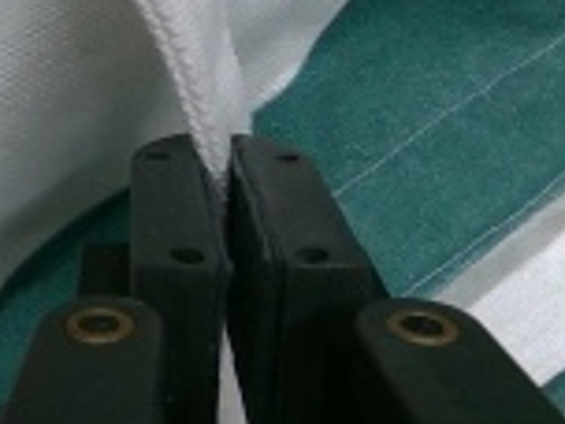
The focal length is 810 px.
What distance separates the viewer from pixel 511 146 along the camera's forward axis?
0.162m

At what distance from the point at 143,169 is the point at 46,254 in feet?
0.133

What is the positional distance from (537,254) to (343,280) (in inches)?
3.57

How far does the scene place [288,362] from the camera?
8.4 centimetres

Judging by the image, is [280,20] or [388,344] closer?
[388,344]

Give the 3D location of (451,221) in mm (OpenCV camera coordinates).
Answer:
(29, 2, 147)

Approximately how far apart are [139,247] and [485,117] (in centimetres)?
9.7

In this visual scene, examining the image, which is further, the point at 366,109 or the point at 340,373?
the point at 366,109

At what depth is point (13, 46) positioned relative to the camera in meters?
0.114

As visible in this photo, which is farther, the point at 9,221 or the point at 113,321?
the point at 9,221

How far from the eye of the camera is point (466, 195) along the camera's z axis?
15.3 centimetres

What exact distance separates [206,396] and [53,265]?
0.061 meters

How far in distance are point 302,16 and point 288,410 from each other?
0.267 ft

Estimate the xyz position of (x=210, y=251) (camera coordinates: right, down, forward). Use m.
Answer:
(-0.008, 0.004, 0.085)

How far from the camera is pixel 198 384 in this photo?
84 millimetres

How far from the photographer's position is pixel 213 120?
0.107 m

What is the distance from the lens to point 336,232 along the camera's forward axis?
0.292 feet

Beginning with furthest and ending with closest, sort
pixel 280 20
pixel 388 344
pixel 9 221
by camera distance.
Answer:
pixel 280 20 > pixel 9 221 > pixel 388 344

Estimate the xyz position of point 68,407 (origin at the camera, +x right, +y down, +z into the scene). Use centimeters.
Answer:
(-1.7, 1.6, 6.3)

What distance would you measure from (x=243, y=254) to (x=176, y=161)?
1.9 centimetres

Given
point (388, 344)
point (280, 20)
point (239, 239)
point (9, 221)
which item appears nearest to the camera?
point (388, 344)

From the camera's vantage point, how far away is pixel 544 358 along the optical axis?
0.514 ft

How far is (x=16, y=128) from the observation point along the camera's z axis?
11.3 centimetres
